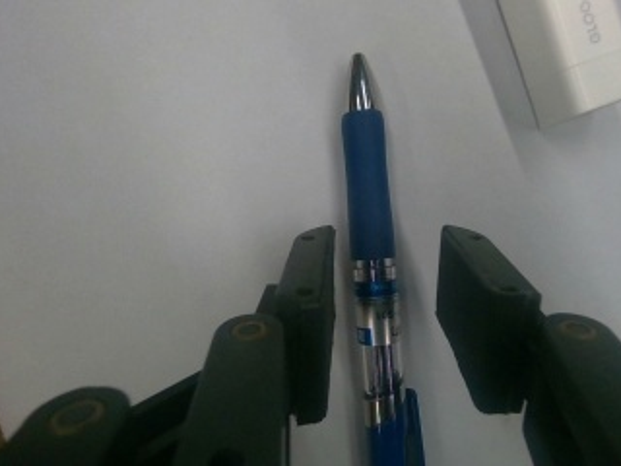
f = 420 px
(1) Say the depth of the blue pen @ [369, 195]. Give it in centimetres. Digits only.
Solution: 10.7
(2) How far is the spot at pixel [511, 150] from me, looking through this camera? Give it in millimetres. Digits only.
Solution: 117
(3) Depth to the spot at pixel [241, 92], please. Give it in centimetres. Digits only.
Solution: 11.7
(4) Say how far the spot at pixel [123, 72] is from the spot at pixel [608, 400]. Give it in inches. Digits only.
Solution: 5.0
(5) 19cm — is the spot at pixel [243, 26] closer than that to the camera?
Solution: yes
